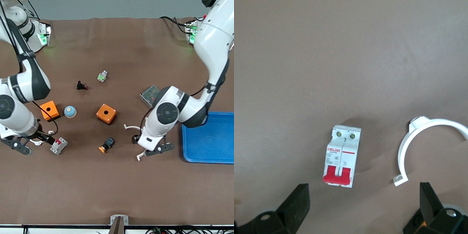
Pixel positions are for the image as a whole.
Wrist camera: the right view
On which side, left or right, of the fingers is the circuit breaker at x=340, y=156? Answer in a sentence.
Horizontally, the circuit breaker at x=340, y=156 is offset from the gripper to the left.
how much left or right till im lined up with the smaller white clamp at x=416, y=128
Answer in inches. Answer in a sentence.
I need to move sideways to line up with the smaller white clamp at x=416, y=128, and the move is 2.7 in to the right.
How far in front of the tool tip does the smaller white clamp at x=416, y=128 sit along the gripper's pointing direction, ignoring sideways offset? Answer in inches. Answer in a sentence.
The fingertips would come level with the smaller white clamp at x=416, y=128 after a forward move of 4.7 in.
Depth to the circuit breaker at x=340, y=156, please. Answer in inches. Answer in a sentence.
The depth at the circuit breaker at x=340, y=156 is 9.1 in.
